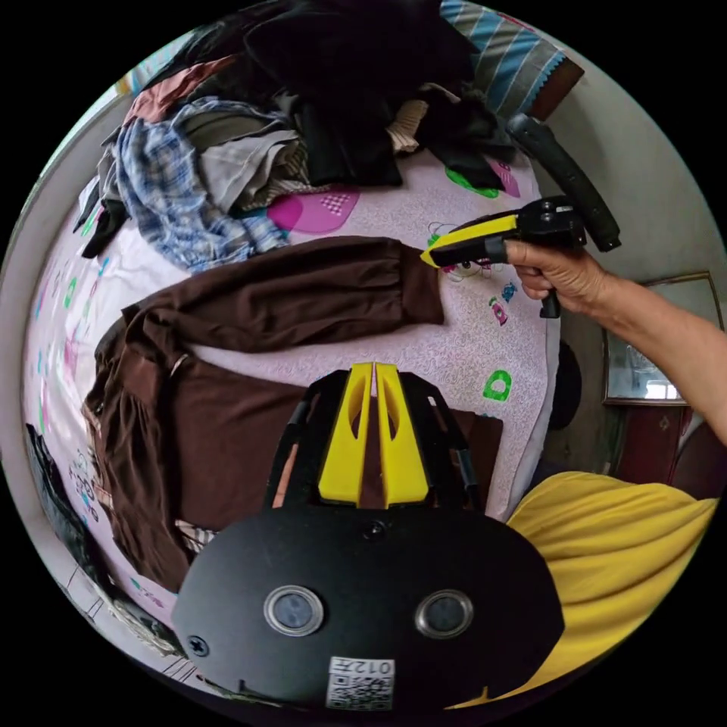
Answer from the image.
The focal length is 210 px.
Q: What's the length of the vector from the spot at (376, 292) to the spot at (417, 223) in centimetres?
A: Around 16.6 centimetres.
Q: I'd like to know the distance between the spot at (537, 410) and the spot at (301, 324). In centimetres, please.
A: Around 40.6 centimetres.
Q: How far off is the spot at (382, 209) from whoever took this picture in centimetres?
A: Around 30.9 centimetres.
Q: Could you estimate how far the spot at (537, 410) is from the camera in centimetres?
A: Around 29.6 centimetres.
